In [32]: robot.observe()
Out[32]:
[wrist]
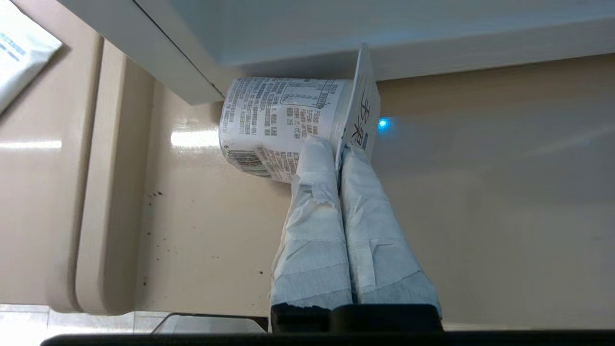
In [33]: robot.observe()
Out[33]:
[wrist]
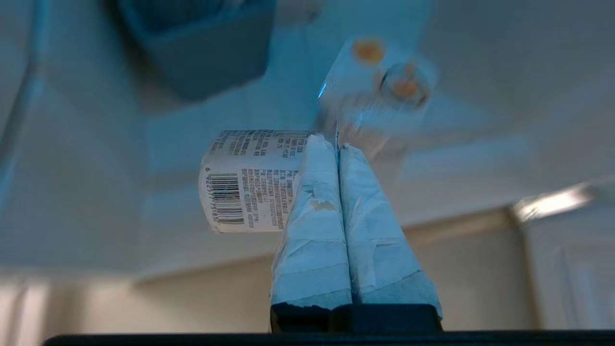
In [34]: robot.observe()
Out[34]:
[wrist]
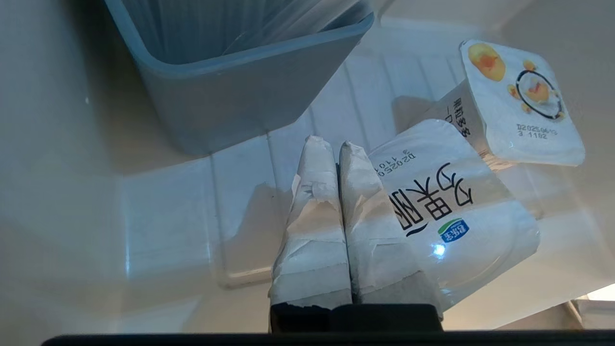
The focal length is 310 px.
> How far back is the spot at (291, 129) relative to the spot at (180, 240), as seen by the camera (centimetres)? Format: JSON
{"answer_cm": 4.1}
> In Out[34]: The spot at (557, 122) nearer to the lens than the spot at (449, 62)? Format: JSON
{"answer": true}
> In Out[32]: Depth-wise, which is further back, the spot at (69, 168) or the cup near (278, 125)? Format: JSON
{"answer": "spot at (69, 168)"}
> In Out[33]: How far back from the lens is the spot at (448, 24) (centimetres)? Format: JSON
{"answer_cm": 28.1}
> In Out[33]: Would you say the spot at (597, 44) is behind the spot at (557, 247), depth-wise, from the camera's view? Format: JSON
{"answer": false}
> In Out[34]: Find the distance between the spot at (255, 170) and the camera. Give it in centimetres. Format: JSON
{"answer_cm": 24.5}
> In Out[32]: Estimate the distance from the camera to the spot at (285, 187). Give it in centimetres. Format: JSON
{"answer_cm": 18.2}
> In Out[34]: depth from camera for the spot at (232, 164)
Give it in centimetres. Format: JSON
{"answer_cm": 24.0}
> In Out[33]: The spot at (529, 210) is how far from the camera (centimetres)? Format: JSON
{"answer_cm": 26.8}
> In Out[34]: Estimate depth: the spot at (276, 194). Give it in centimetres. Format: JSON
{"answer_cm": 24.6}
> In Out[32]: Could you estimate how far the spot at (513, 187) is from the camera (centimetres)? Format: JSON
{"answer_cm": 16.8}
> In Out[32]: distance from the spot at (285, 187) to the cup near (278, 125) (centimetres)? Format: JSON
{"answer_cm": 5.7}
